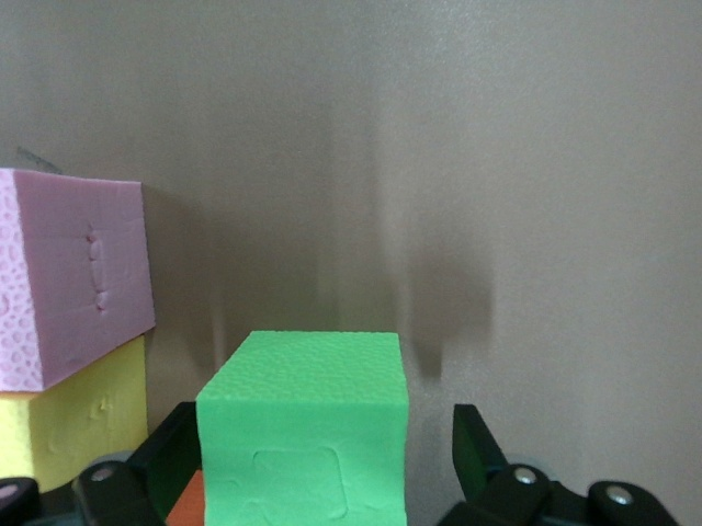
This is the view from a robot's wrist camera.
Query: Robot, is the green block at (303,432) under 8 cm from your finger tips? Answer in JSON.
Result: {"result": true}
